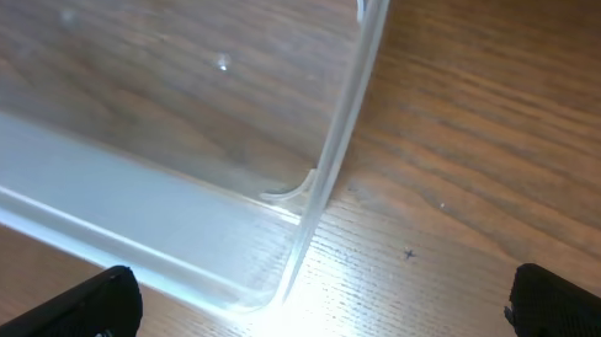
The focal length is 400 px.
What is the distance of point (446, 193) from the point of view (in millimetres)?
228

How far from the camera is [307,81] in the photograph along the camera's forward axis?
0.241 meters

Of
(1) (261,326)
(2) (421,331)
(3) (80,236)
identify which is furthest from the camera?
(1) (261,326)

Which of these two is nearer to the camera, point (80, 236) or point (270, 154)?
point (80, 236)

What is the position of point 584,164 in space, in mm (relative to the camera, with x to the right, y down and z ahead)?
(153, -2, 207)

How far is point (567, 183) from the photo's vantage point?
21.0 centimetres

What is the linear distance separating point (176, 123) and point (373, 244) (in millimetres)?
149

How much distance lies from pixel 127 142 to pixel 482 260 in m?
0.240

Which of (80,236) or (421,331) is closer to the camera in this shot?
(80,236)

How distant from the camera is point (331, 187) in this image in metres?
0.245

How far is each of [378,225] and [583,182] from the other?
0.372 ft

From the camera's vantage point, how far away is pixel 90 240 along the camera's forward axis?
183 millimetres

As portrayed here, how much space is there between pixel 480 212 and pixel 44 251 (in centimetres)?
30.8

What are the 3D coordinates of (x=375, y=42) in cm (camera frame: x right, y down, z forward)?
(4.3, -7.3, 22.7)

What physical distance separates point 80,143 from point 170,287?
0.560 ft

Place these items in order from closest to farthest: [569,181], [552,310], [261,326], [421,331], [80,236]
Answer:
[552,310] → [80,236] → [569,181] → [421,331] → [261,326]

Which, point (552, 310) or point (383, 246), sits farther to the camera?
point (383, 246)

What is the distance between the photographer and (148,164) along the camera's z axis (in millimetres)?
276

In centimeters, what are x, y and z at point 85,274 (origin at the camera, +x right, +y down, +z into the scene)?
(-15.6, 7.7, 30.0)

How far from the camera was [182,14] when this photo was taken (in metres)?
0.256

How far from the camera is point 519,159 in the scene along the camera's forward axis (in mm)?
215

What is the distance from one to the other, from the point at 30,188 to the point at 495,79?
0.256m

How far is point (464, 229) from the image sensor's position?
0.228 m
